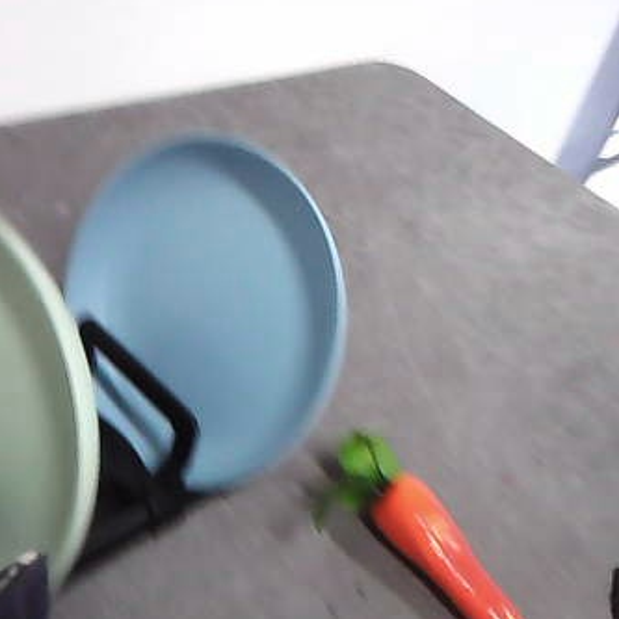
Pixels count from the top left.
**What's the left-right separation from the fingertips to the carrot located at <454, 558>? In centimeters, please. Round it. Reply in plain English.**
The side offset from the fingertips to the carrot located at <454, 558> works out to 7cm to the right.

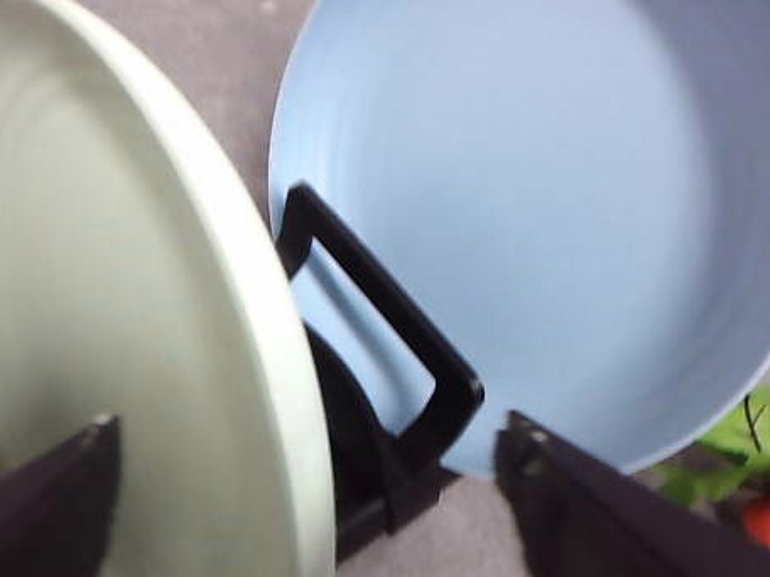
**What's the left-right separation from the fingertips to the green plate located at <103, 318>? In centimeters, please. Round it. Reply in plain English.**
The side offset from the fingertips to the green plate located at <103, 318> works out to 6cm to the left.

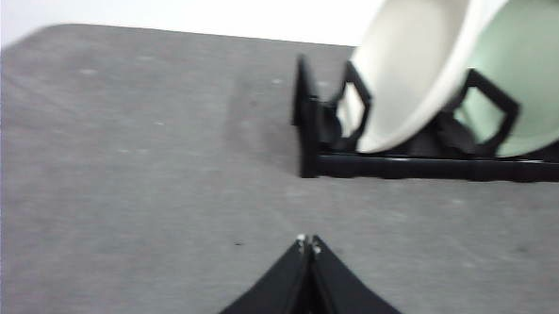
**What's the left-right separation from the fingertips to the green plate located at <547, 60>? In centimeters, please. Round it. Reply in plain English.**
The side offset from the fingertips to the green plate located at <547, 60> works out to 24cm to the right.

